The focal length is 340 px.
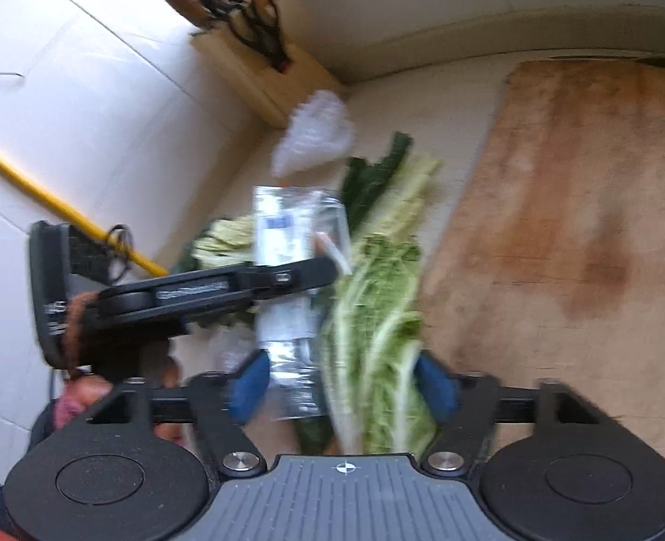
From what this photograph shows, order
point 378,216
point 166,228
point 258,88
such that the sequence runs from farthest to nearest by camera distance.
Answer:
point 166,228 > point 258,88 > point 378,216

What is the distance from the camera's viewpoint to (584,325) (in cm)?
12.3

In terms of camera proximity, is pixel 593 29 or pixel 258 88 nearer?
pixel 593 29

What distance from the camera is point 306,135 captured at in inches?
13.66

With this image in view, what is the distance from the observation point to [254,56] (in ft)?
1.218

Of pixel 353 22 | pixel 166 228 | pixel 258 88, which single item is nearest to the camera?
pixel 353 22

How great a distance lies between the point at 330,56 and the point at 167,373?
0.449m

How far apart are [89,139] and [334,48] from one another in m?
0.389

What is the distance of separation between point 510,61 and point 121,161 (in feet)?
1.767

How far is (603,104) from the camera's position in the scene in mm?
156

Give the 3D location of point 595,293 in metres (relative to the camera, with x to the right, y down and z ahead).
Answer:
(0.119, 0.010, 0.125)

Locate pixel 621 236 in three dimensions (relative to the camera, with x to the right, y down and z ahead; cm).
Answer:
(14.0, -1.7, 12.6)

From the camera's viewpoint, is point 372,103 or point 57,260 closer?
point 57,260

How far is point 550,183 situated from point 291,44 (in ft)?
1.238

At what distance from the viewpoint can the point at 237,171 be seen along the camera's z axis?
56.3cm

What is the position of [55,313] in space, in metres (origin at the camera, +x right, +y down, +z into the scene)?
(-0.162, 0.024, 0.155)

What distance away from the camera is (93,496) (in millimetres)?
39

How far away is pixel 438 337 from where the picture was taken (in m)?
0.171

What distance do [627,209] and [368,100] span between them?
34.0cm

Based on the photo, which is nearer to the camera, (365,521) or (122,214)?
(365,521)

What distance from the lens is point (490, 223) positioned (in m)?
0.182

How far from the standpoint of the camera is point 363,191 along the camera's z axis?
0.909 feet

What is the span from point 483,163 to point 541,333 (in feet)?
0.393
